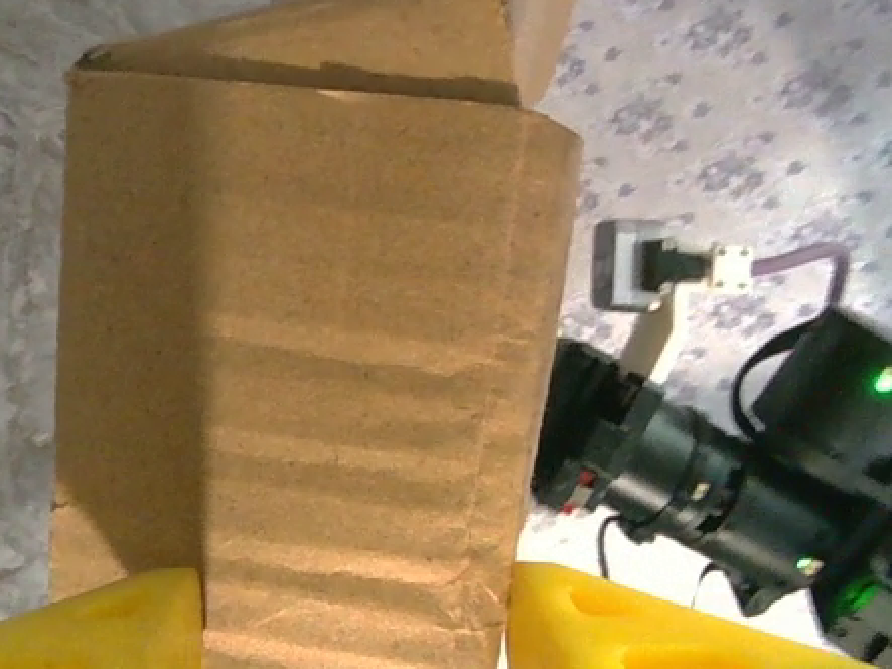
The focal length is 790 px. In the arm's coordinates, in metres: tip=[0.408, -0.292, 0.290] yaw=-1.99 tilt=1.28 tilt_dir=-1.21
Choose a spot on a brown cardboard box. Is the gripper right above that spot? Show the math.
Brown cardboard box: pixel (311, 432)
Where the gripper would land: (351, 609)
Offset right in the picture ≈ -0.007 m
Offset up in the picture ≈ 0.020 m
Picture right, in the arm's axes = (cos(yaw), sin(yaw)) = (cos(-1.99), sin(-1.99)) = (-0.407, -0.913)
Picture up, in the arm's axes = (-sin(yaw), cos(yaw)) = (0.913, -0.407)
Move = offset right × picture right + offset up × picture up = -0.007 × (-0.407, -0.913) + 0.020 × (0.913, -0.407) = (0.021, -0.002) m
Target = tip + move = (0.408, -0.292) + (0.021, -0.002) = (0.429, -0.294) m
Length of the move = √(0.021² + (-0.002)²) = 0.021 m
Lined up (within 0.02 m)? 0.021 ≥ 0.02, so no
